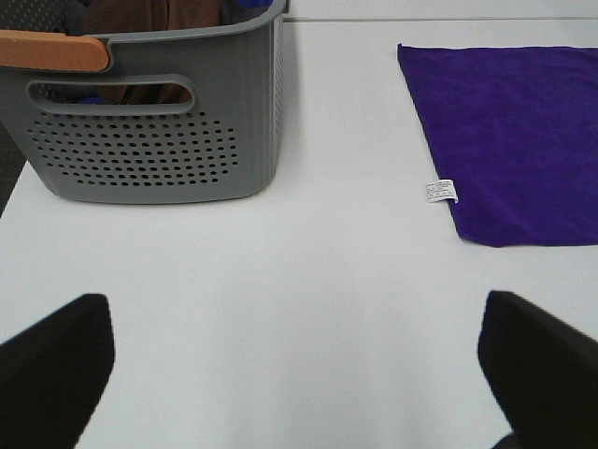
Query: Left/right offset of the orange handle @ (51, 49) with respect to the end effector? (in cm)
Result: left: 15.4
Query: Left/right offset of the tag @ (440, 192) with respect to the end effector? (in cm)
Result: right: 15.0
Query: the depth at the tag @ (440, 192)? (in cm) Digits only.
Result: 46.8
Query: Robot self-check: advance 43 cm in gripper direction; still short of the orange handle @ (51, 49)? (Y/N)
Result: N
